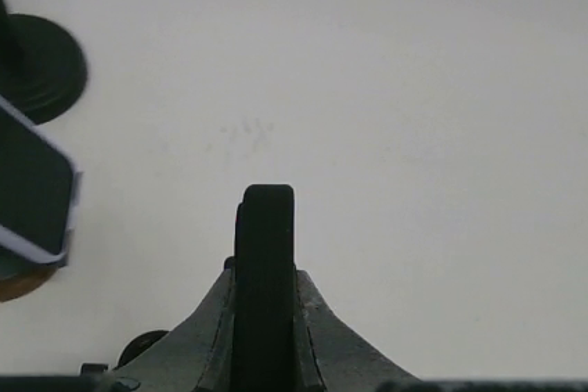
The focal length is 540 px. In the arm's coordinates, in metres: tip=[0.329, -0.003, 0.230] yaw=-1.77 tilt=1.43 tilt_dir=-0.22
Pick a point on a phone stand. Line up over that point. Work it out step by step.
Phone stand: at (26, 57)
Spot straight below the gripper: (265, 281)
Gap right in the image ≈ -0.167 m
Gap up in the image ≈ 0.270 m
Image right, in the arm's axes = (cos(yaw), sin(yaw)) = (cos(-1.77), sin(-1.77)) = (-0.198, -0.980)
Image up, in the arm's axes = (-sin(yaw), cos(yaw)) = (0.980, -0.198)
Move = gap right · image right + gap up · image up = -0.167 · (-0.198, -0.980) + 0.270 · (0.980, -0.198) = (0.298, 0.110) m
Goal = tip + move = (0.329, -0.003) + (0.298, 0.110) = (0.627, 0.107) m
Length of the move = √(0.298² + 0.110²) = 0.318 m
Lined up before the move (within 0.02 m)? 0.318 ≥ 0.02, so no
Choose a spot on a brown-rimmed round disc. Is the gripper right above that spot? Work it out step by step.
Brown-rimmed round disc: at (2, 290)
Spot straight below the gripper: (265, 281)
Gap right in the image ≈ -0.142 m
Gap up in the image ≈ 0.078 m
Image right, in the arm's axes = (cos(yaw), sin(yaw)) = (cos(-1.77), sin(-1.77)) = (-0.198, -0.980)
Image up, in the arm's axes = (-sin(yaw), cos(yaw)) = (0.980, -0.198)
Move = gap right · image right + gap up · image up = -0.142 · (-0.198, -0.980) + 0.078 · (0.980, -0.198) = (0.105, 0.124) m
Goal = tip + move = (0.329, -0.003) + (0.105, 0.124) = (0.434, 0.121) m
Length of the move = √(0.105² + 0.124²) = 0.162 m
Lined up (within 0.02 m)? 0.162 ≥ 0.02, so no
